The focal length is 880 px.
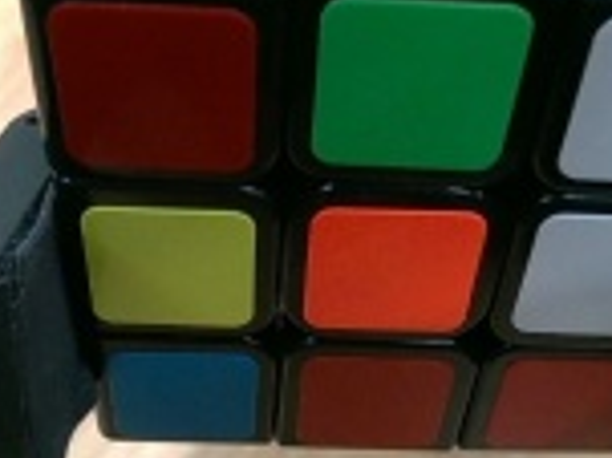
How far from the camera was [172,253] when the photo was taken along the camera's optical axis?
0.275ft

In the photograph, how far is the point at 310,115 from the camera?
0.243 feet

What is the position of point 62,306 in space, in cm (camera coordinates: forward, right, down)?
(8.5, -2.4, 0.7)

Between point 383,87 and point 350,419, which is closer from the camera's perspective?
point 383,87

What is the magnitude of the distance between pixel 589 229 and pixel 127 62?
0.145ft

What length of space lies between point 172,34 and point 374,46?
0.053 ft

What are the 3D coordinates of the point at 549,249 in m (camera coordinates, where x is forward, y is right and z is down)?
(0.084, 0.023, 0.002)

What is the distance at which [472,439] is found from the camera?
104 mm

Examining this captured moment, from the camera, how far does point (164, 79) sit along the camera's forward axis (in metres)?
0.07

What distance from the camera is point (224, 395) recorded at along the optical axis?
0.319 feet

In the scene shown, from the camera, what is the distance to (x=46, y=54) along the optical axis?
0.229ft

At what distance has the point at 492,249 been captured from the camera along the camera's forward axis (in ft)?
0.28

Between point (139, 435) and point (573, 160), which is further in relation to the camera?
point (139, 435)

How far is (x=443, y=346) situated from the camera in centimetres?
9.3

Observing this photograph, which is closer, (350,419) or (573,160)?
(573,160)

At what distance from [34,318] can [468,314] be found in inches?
1.65

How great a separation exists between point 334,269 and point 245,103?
0.068ft

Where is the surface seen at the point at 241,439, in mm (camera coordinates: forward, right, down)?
(102, -7, 24)

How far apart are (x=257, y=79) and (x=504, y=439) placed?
2.17 inches

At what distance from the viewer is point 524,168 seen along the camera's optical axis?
0.256 ft

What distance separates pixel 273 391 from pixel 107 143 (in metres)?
0.04
